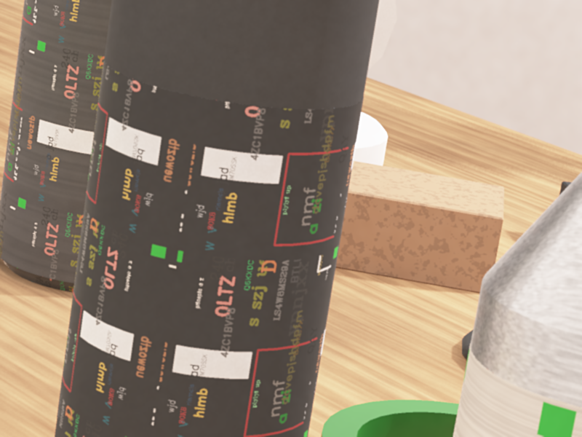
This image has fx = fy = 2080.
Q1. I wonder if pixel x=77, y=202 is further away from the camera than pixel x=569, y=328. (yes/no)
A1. yes

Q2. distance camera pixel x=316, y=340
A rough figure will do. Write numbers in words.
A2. sixty-one centimetres

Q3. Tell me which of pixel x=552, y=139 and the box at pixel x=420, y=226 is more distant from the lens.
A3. pixel x=552, y=139

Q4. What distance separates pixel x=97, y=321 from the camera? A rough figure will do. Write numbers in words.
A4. sixty centimetres

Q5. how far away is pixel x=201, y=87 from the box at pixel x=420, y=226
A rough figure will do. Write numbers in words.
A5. forty-one centimetres

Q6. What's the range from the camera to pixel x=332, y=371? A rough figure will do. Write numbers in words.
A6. eighty-three centimetres

